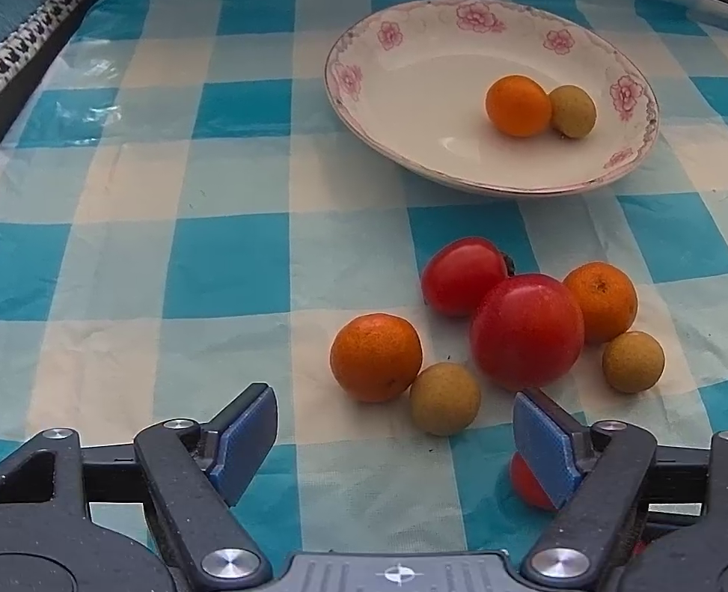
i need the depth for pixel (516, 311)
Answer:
It's 0.190 m away.
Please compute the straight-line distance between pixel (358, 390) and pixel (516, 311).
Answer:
Straight line: 0.062 m.
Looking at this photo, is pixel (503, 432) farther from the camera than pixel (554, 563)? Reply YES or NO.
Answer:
YES
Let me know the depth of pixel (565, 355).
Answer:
Approximately 0.192 m.
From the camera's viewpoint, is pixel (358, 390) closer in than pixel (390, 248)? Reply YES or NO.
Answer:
YES
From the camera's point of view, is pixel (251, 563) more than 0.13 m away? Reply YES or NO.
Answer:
NO
